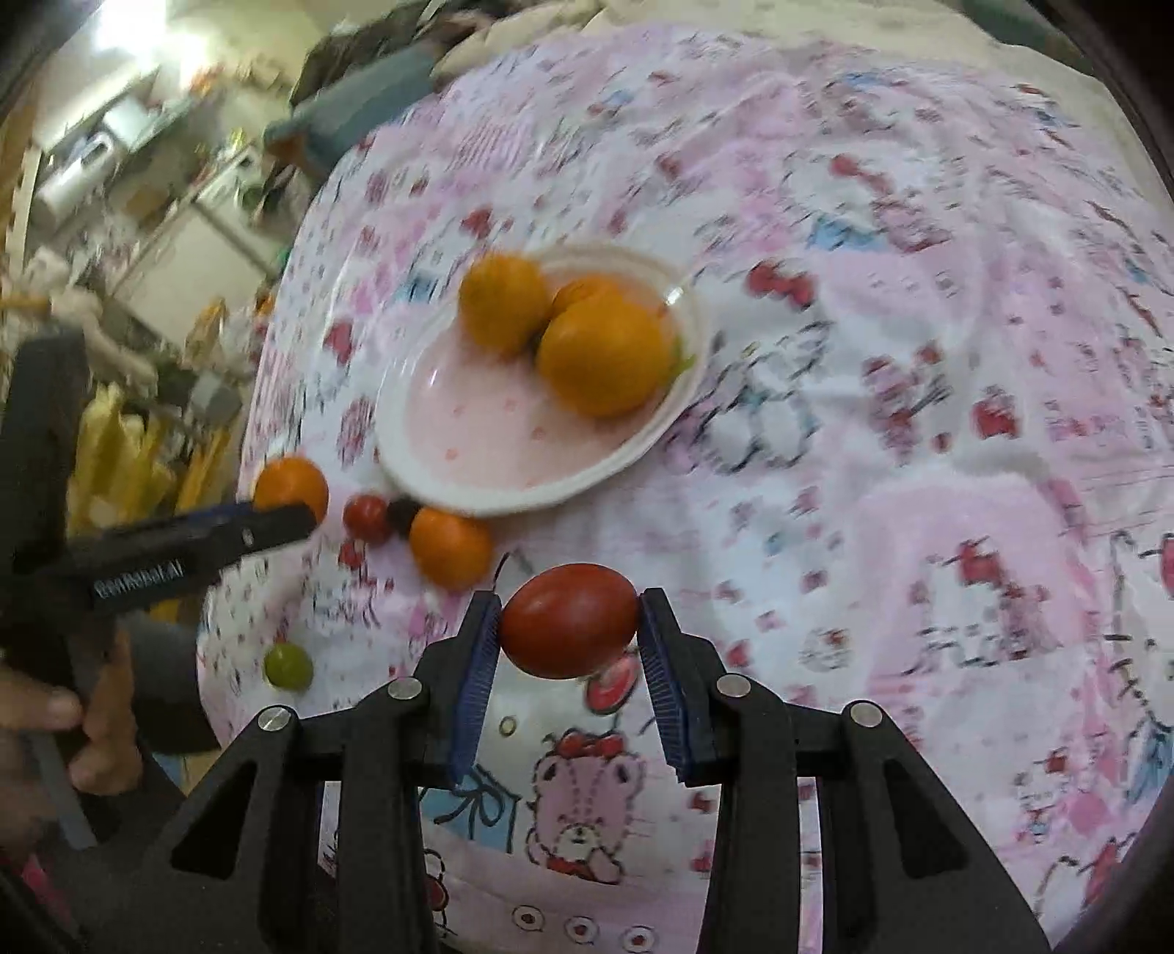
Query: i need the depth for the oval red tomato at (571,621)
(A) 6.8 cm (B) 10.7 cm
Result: (B) 10.7 cm
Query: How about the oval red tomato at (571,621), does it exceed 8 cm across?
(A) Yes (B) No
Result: (B) No
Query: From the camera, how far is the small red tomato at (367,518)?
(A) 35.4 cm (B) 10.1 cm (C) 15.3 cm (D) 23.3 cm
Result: (D) 23.3 cm
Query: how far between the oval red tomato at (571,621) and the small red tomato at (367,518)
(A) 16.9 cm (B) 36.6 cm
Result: (A) 16.9 cm
